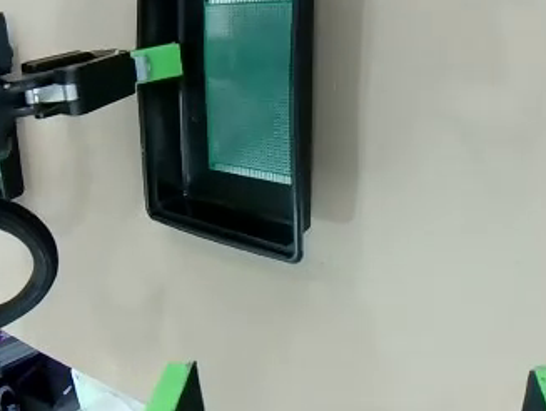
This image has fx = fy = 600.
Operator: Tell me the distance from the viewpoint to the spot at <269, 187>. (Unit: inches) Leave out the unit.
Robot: 15.4
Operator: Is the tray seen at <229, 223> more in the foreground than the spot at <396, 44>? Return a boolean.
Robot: False
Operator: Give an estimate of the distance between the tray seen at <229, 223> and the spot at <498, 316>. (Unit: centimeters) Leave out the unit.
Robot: 18.4
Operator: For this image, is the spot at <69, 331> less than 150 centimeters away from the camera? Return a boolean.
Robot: True
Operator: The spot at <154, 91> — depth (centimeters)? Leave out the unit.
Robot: 40.2
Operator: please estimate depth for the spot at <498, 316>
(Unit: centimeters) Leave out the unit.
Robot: 31.8
